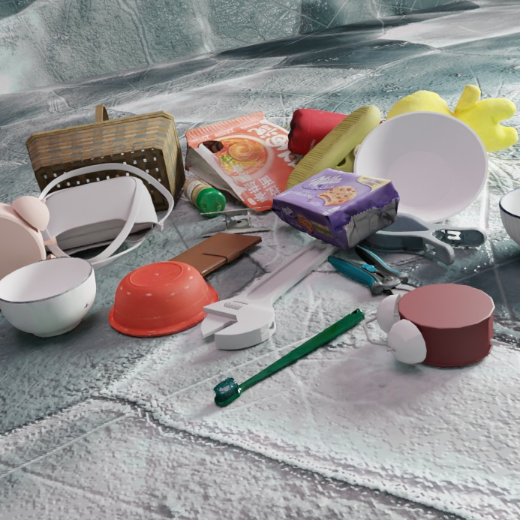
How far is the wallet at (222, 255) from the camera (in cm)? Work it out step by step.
Endpoints: (171, 260), (261, 239)
Actual size ≈ 12.2 cm
Apparent size = √((261 − 171)² + (260 − 239)²) = 92 px
Focal length ≈ 690 px
Depth = focal length × actual size / apparent size = 690 × 12.2 / 92 = 91.5 cm
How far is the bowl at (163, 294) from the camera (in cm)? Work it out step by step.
Endpoints: (109, 313), (218, 295)
Actual size ≈ 12.7 cm
Apparent size = √((218 − 109)² + (313 − 295)²) = 110 px
Depth = focal length × actual size / apparent size = 690 × 12.7 / 110 = 79.7 cm
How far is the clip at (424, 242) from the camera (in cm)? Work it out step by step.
Endpoints: (363, 243), (485, 234)
Actual size ≈ 15.1 cm
Apparent size = √((485 − 363)² + (243 − 234)²) = 122 px
Depth = focal length × actual size / apparent size = 690 × 15.1 / 122 = 85.4 cm
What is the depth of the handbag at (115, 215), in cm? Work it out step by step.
Endpoints: (38, 198), (174, 199)
Actual size ≈ 19.3 cm
Apparent size = √((174 − 38)² + (199 − 198)²) = 136 px
Depth = focal length × actual size / apparent size = 690 × 19.3 / 136 = 97.9 cm
